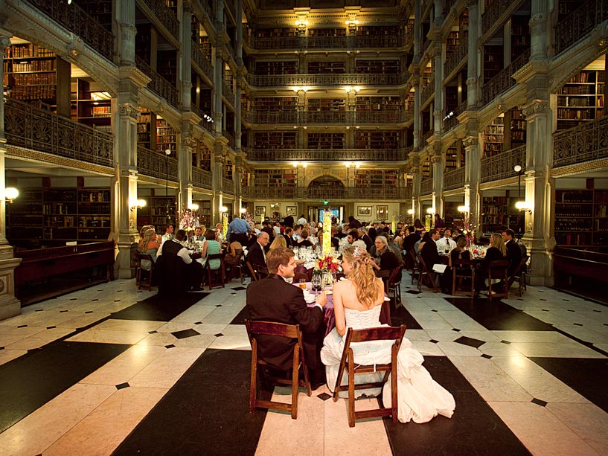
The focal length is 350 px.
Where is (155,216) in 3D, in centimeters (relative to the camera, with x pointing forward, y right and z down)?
(1400, -590, -47)

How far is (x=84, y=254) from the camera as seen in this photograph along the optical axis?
25.1 feet

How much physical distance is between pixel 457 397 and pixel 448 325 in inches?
87.9

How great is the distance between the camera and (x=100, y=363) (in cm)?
388

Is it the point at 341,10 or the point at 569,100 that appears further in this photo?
the point at 341,10

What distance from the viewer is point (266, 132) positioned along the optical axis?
24.7 meters

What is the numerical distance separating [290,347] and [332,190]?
20.8 m

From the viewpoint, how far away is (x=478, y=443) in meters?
2.52

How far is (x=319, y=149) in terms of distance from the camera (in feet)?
76.9

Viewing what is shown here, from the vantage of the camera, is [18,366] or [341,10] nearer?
[18,366]

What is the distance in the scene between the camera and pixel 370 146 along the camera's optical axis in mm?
24028

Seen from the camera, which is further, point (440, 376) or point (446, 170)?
point (446, 170)

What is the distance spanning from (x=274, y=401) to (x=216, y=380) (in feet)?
2.37

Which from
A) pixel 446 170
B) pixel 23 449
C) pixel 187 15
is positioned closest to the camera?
pixel 23 449

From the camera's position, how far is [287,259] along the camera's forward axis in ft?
9.76

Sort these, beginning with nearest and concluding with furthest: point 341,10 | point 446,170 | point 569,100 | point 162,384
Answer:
1. point 162,384
2. point 569,100
3. point 446,170
4. point 341,10

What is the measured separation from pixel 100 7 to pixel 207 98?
764 cm

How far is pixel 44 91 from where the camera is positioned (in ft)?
26.9

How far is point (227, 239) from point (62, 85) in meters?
5.32

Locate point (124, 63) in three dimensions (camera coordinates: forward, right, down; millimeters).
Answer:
(8894, -4513, -4141)

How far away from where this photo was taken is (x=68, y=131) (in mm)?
7377

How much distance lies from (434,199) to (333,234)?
7346 millimetres

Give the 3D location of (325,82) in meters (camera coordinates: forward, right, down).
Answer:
(23.29, 1.43, -9.66)
